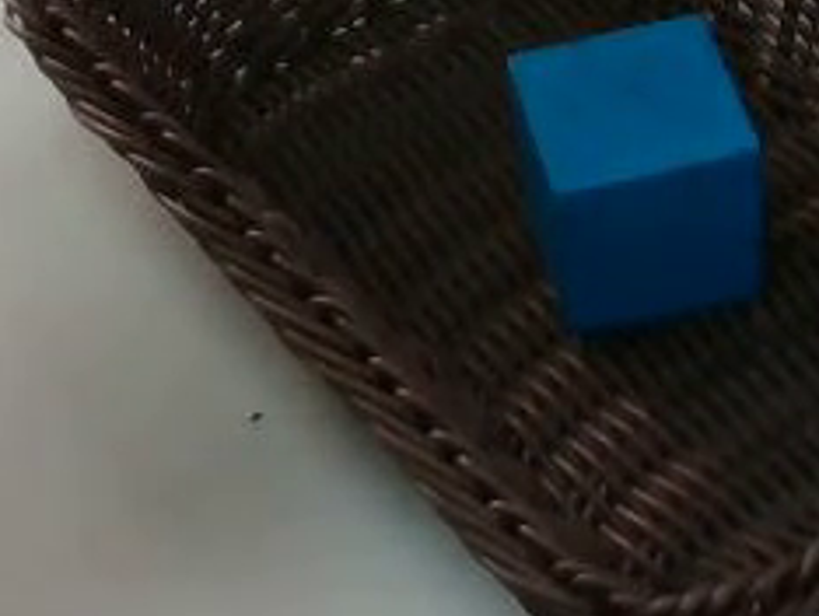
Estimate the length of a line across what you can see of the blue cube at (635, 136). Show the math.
Real span ≈ 7.0 cm
Opposite edges: (612, 33), (676, 320)
Apparent span = sqrt((676 - 612)^2 + (320 - 33)^2) = 294 px
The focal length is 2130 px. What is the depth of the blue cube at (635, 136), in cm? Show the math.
Distance from the camera = focal length * real span / apparent span = 2130 * 7.0 / 294 = 50.7 cm
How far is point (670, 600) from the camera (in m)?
0.40
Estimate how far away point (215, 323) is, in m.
0.54
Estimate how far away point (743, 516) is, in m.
0.47
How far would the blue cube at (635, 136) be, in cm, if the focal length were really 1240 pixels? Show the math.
Distance from the camera = focal length * real span / apparent span = 1240 * 7.0 / 294 = 29.5 cm
